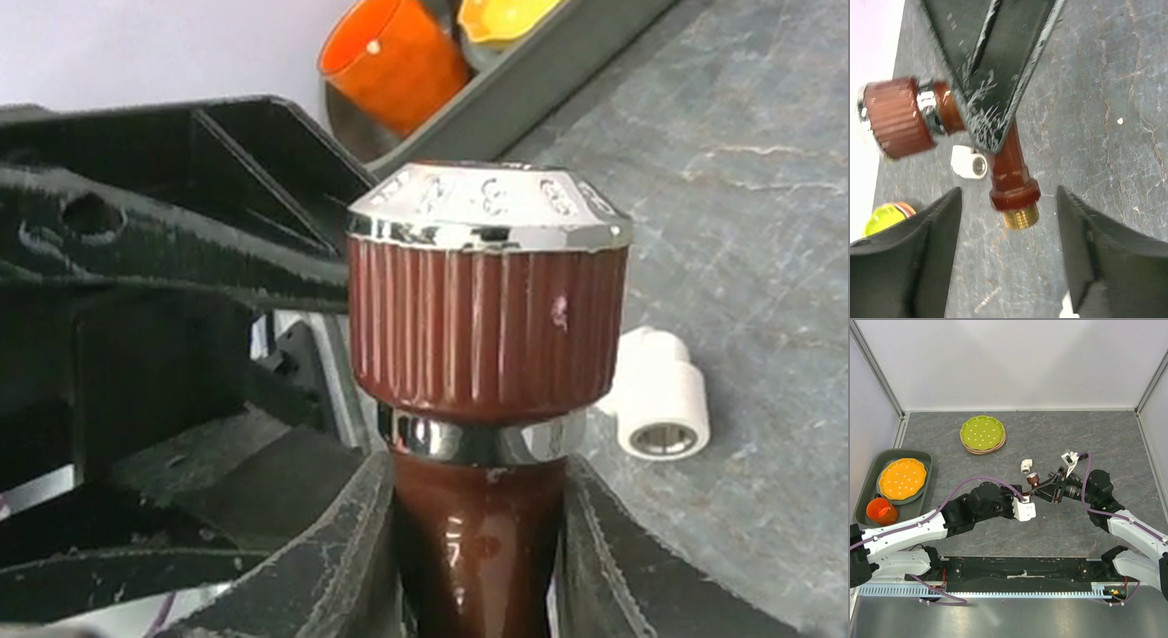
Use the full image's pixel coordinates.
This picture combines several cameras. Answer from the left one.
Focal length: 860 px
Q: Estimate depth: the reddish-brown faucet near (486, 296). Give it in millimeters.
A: Maybe 100 millimeters.
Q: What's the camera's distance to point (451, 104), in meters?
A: I'd estimate 0.541 meters.
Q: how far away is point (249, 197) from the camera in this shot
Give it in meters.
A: Roughly 0.181 meters.
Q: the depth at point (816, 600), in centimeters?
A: Depth: 29.2 centimeters.
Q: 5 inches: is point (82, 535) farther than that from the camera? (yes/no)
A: yes
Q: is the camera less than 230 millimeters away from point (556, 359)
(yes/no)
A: yes
